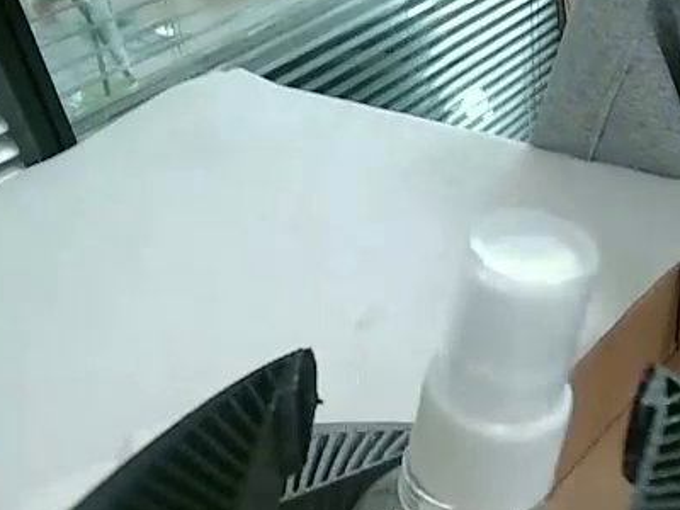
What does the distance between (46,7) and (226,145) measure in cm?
22.0

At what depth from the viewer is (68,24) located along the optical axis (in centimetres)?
71.2

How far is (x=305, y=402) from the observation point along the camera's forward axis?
126 mm

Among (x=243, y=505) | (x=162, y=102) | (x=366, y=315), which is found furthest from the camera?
(x=162, y=102)

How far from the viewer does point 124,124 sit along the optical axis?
0.708 m

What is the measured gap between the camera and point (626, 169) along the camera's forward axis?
0.509 meters

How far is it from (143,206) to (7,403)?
194 mm

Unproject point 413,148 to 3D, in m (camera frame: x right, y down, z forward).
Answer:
(0.056, -0.080, 0.578)

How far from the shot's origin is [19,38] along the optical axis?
65.0cm

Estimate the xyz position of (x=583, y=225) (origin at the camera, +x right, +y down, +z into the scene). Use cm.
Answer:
(14.9, -1.8, 46.9)

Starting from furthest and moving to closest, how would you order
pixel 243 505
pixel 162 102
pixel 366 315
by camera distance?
pixel 162 102, pixel 366 315, pixel 243 505

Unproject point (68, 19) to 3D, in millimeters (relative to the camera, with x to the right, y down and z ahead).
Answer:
(-249, -217, 711)

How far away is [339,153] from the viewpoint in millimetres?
594

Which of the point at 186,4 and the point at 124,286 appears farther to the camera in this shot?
the point at 186,4

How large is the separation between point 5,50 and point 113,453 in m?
0.406

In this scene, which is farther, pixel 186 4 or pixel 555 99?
pixel 186 4

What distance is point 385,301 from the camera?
44.4 centimetres

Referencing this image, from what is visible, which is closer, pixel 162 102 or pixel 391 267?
pixel 391 267

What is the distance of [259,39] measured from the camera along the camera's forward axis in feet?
2.866

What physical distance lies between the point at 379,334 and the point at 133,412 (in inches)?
5.43

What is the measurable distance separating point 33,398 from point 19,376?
2.4 centimetres

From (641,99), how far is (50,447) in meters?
0.398

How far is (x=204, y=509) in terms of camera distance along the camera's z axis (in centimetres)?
9.7
